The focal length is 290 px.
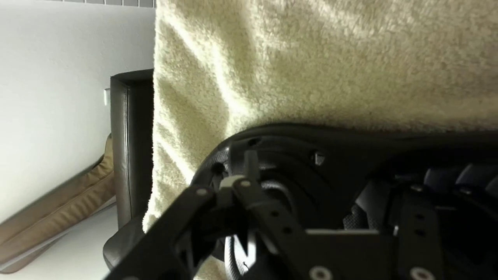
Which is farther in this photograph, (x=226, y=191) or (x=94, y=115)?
(x=94, y=115)

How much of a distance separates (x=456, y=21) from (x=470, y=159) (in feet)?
0.22

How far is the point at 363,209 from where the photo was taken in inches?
5.49

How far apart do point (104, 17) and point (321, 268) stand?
4.270ft

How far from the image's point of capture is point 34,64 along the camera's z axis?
1.00 metres

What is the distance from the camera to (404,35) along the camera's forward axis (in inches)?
5.96

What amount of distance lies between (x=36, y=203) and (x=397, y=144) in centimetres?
141.4

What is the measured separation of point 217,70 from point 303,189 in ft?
0.39

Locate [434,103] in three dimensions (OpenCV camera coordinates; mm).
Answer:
(97, -20, 151)

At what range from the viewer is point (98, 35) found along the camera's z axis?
3.702 feet

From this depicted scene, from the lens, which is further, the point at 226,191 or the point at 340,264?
the point at 226,191

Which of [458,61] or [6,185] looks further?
[6,185]

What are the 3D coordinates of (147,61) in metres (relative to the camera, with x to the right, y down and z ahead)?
(-0.490, -0.379, 1.358)

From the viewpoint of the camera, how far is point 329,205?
15.3 cm

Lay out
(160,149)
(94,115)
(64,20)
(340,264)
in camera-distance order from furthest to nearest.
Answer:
1. (94,115)
2. (64,20)
3. (160,149)
4. (340,264)

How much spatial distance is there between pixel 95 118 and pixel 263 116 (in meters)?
1.25

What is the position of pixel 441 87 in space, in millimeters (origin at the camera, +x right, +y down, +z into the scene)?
(98, -27, 148)

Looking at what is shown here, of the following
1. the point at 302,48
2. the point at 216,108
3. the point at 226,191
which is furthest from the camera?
the point at 216,108

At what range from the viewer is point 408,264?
0.07m

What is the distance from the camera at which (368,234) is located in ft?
0.32

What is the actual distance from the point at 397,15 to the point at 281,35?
6.9 centimetres

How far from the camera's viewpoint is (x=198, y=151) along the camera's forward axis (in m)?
0.27

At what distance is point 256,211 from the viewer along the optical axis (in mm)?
99
